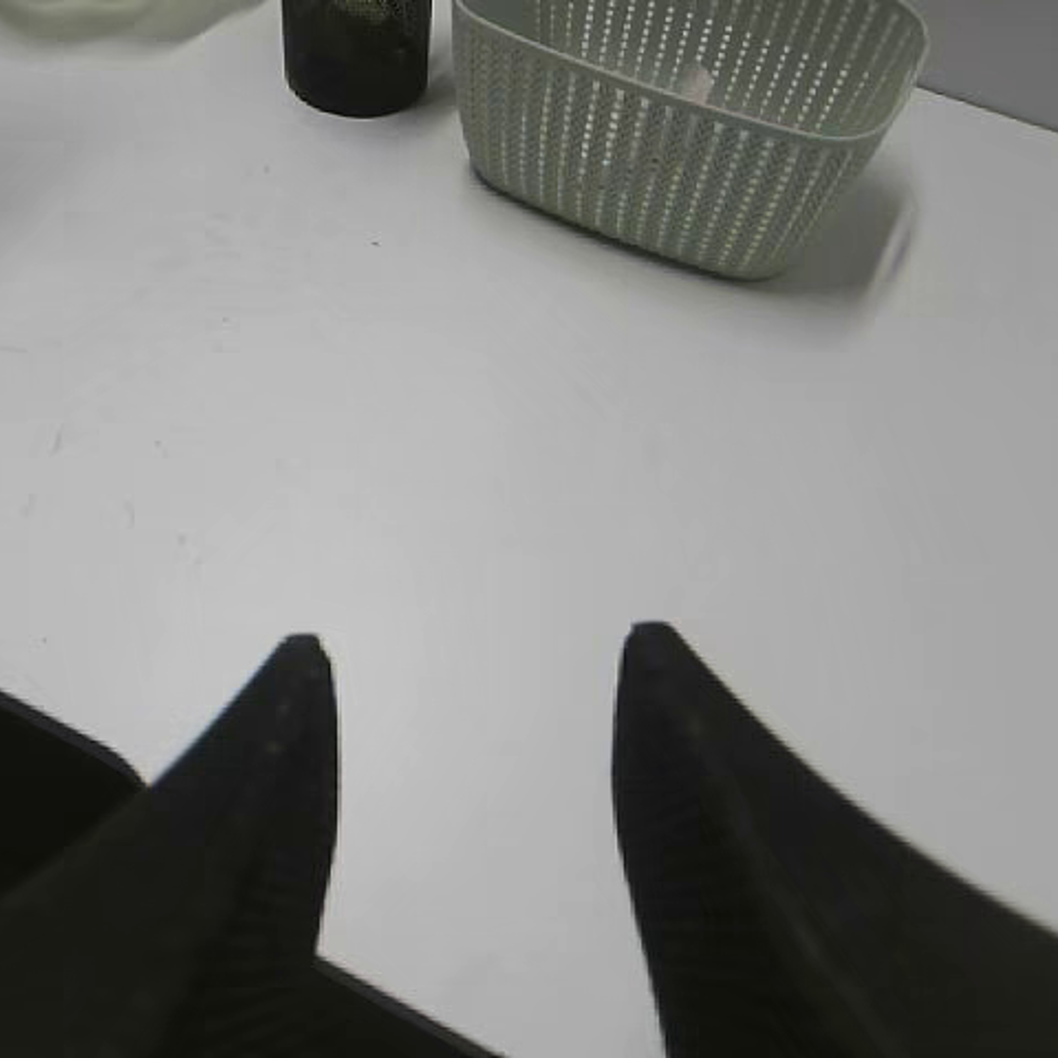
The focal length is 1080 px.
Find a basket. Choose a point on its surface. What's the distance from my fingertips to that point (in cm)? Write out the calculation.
Where the fingertips would meet: pixel (481, 715), depth ≈ 12.1 cm
Basket: pixel (686, 111), depth ≈ 44.8 cm
Ahead = object depth - fingertip depth = 44.8 - 12.1 = 32.7 cm
Right of the fingertips ≈ 8.1 cm
Down from the fingertips ≈ -18.1 cm
Straight-line distance = √(ahead² + right² + down²) = √(32.7² + 8.1² + (-18.1)²) = 38.2 cm
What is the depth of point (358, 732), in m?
0.356
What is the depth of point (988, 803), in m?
0.359
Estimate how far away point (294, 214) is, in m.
0.516
